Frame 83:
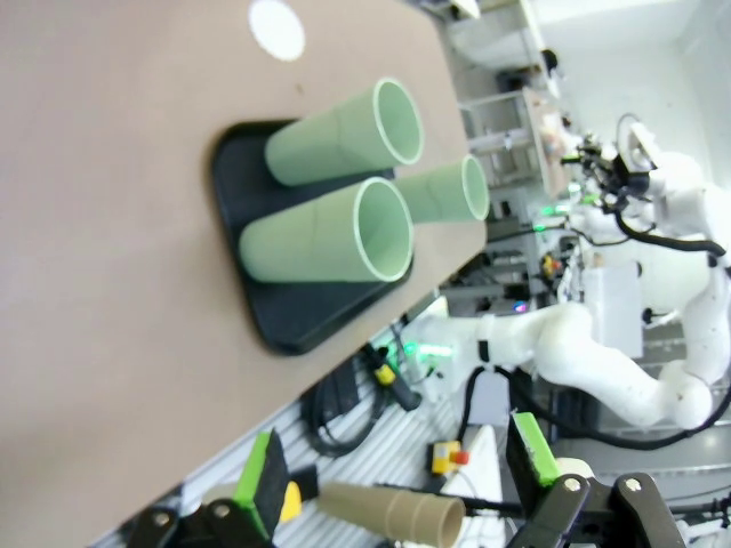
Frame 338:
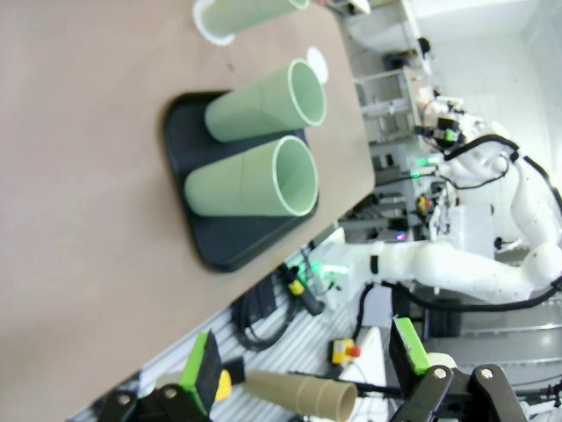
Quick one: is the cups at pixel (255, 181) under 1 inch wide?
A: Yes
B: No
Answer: B: No
